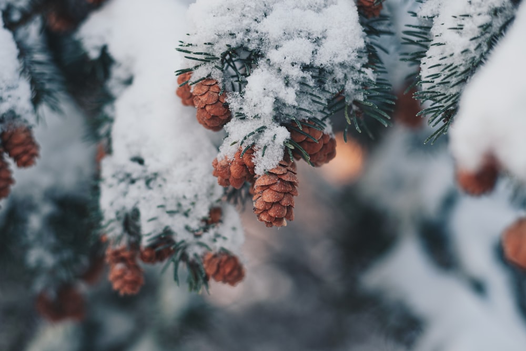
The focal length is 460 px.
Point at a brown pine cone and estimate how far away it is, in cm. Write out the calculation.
Pixel: (276, 194)
Edge pixels: (267, 226), (286, 155)
Span in pixels = sqrt((286 - 267)^2 + (226 - 155)^2) = 73 px
True span: about 4.0 cm
Depth = focal length * true span / span in pixels = 460 * 4.0 / 73 = 25.2 cm
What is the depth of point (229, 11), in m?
0.267
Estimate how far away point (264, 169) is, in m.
0.252
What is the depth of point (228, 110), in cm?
26.6
